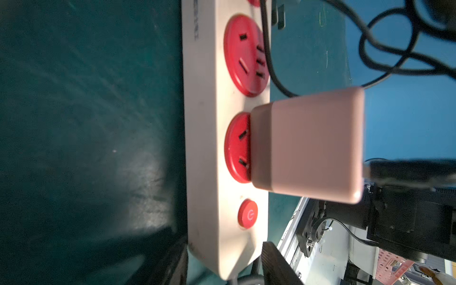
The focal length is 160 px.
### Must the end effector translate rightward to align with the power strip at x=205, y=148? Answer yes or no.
no

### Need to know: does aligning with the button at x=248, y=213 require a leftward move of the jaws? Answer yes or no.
no

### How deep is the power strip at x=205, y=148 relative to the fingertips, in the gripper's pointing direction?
Around 0.012 m forward.

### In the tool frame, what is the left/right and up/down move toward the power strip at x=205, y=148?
It's 0.011 m left and 0.052 m up.

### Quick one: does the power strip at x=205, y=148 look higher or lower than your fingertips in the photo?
In the photo, the power strip at x=205, y=148 appears higher than the fingertips.

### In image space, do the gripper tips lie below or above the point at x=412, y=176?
The gripper tips appear below the point at x=412, y=176 in the image.

